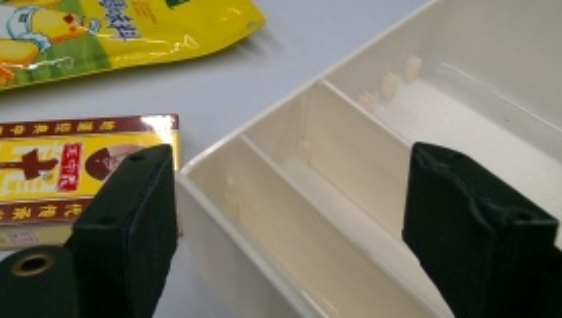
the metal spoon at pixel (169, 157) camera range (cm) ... No metal spoon visible
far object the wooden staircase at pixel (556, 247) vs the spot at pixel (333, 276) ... No wooden staircase in this image
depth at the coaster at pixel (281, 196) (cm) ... No coaster in view
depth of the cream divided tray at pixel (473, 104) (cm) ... 28.0
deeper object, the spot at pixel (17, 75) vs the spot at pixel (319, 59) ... spot at pixel (319, 59)
